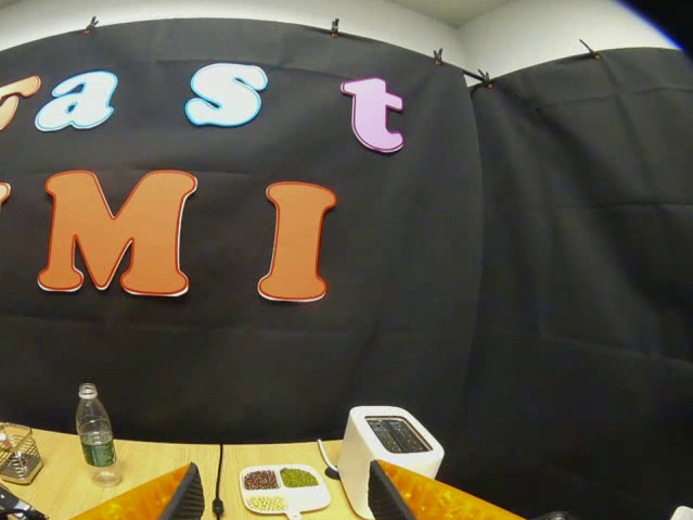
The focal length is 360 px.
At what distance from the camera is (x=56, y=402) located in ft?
1.604

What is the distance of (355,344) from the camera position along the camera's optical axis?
751 mm

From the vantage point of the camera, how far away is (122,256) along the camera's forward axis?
1.760 ft

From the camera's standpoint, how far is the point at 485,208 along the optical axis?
36.84 inches

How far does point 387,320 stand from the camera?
2.570 ft

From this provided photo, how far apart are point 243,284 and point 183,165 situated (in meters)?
0.290

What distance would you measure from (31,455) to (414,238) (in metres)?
0.995

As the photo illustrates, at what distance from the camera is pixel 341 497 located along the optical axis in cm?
48.4

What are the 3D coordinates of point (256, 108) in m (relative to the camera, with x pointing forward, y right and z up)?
(0.654, -0.168, 0.372)

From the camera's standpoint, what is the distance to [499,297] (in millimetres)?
849

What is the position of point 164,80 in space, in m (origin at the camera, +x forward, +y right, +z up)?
(0.591, -0.361, 0.472)

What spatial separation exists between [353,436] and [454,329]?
1.484 ft

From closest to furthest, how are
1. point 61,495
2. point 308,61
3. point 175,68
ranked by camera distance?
point 61,495 → point 175,68 → point 308,61

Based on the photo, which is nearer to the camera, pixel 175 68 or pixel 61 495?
pixel 61 495

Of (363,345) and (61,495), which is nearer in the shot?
(61,495)

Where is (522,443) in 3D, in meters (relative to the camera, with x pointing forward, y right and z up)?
(0.667, 0.468, -0.474)

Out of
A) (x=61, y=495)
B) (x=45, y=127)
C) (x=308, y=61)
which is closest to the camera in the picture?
(x=61, y=495)

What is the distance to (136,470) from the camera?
0.464 metres

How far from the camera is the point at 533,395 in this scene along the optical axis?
0.694m

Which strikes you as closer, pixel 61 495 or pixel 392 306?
pixel 61 495

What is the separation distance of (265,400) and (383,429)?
287 mm

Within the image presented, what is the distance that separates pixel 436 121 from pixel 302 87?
37.8cm

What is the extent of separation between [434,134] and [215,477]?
1.044 m
